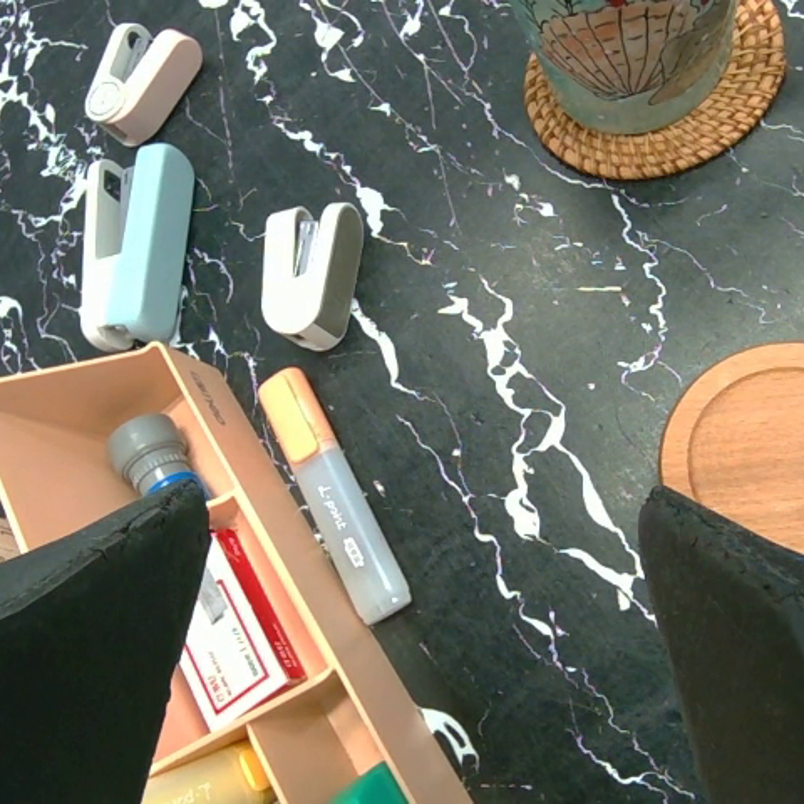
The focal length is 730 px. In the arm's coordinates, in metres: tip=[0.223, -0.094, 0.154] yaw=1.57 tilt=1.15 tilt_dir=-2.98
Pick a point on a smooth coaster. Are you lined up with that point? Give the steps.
Smooth coaster: at (798, 436)
Where the gripper would land if lowered vertically: (546, 540)
Gap right in the picture ≈ 0.092 m
Gap up in the picture ≈ 0.034 m
Picture right, in the arm's axes = (cos(yaw), sin(yaw)) = (cos(1.57), sin(1.57)) = (0.001, 1.000)
Picture up, in the arm's axes = (-sin(yaw), cos(yaw)) = (-1.000, 0.001)
Move = gap right · picture right + gap up · picture up = 0.092 · (0.001, 1.000) + 0.034 · (-1.000, 0.001) = (-0.034, 0.092) m
New position = tip + move = (0.223, -0.094) + (-0.034, 0.092) = (0.189, -0.002) m
Distance to move = √((-0.034)² + 0.092²) = 0.098 m
Lined up (within 0.02 m)? 0.098 ≥ 0.02, so no
